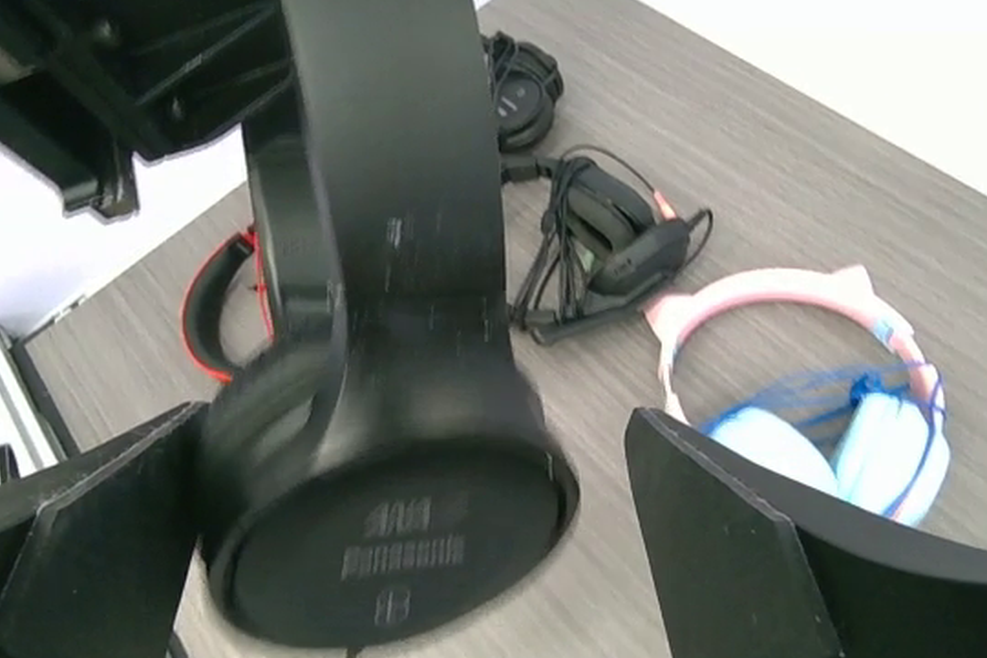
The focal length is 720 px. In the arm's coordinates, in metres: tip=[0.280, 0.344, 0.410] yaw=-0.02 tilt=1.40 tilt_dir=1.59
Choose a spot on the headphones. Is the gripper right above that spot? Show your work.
Headphones: pixel (892, 454)
Spot straight below the gripper: (417, 420)
Error right in the picture ≈ 0.220 m
Error up in the picture ≈ 0.092 m, ignoring height (the point only appears below the landing spot because of the viewpoint)
Picture right, in the arm's axes = (cos(yaw), sin(yaw)) = (cos(-0.02), sin(-0.02)) = (1.000, -0.020)
Picture up, in the arm's axes = (-sin(yaw), cos(yaw)) = (0.020, 1.000)
Move = error right × picture right + error up × picture up = 0.220 × (1.000, -0.020) + 0.092 × (0.020, 1.000) = (0.222, 0.088) m
Target = tip + move = (0.280, 0.344) + (0.222, 0.088) = (0.502, 0.432) m
Distance to move = √(0.222² + 0.088²) = 0.239 m
Lined up (within 0.02 m)? 0.239 ≥ 0.02, so no
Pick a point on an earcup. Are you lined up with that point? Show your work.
Earcup: pixel (753, 434)
Spot straight below the gripper: (417, 420)
Error right in the picture ≈ 0.145 m
Error up in the picture ≈ 0.112 m
Picture right, in the arm's axes = (cos(yaw), sin(yaw)) = (cos(-0.02), sin(-0.02)) = (1.000, -0.020)
Picture up, in the arm's axes = (-sin(yaw), cos(yaw)) = (0.020, 1.000)
Move = error right × picture right + error up × picture up = 0.145 × (1.000, -0.020) + 0.112 × (0.020, 1.000) = (0.147, 0.109) m
Target = tip + move = (0.280, 0.344) + (0.147, 0.109) = (0.427, 0.453) m
Distance to move = √(0.147² + 0.109²) = 0.183 m
Lined up (within 0.02 m)? 0.183 ≥ 0.02, so no
